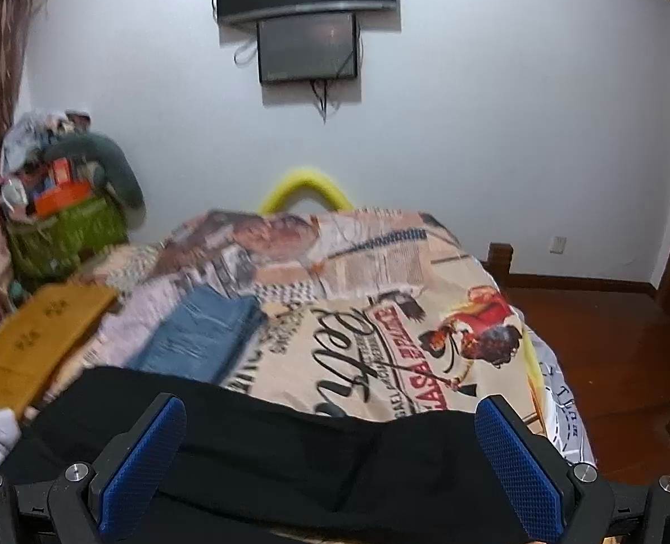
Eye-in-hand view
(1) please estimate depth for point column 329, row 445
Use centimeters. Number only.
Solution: 33
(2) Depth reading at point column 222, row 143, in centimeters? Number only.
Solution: 145
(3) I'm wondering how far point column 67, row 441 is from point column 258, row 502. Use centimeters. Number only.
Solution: 29
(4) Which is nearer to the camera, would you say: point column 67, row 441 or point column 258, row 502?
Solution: point column 258, row 502
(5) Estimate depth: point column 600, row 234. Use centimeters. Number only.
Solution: 148
